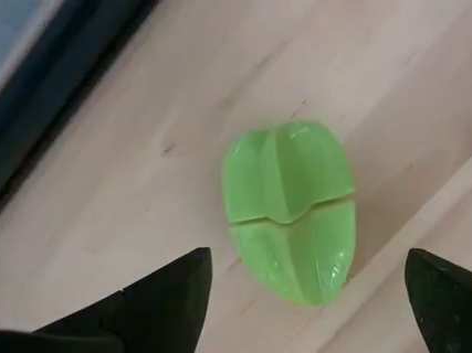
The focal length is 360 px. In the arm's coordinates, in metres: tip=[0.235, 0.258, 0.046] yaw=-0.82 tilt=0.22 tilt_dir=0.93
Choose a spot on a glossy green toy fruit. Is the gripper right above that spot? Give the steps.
Glossy green toy fruit: pixel (289, 182)
Where the gripper would land: (309, 248)
Error right in the image ~ -0.006 m
Error up in the image ~ 0.024 m
Image right, in the arm's axes = (cos(yaw), sin(yaw)) = (cos(-0.82), sin(-0.82)) = (0.682, -0.731)
Image up, in the arm's axes = (-sin(yaw), cos(yaw)) = (0.731, 0.682)
Move = error right * image right + error up * image up = -0.006 * (0.682, -0.731) + 0.024 * (0.731, 0.682) = (0.013, 0.021) m
Target = tip + move = (0.235, 0.258) + (0.013, 0.021) = (0.248, 0.279) m
Length of the move = sqrt(0.013**2 + 0.021**2) = 0.025 m
Lined up (within 0.02 m)? 0.025 >= 0.02, so no
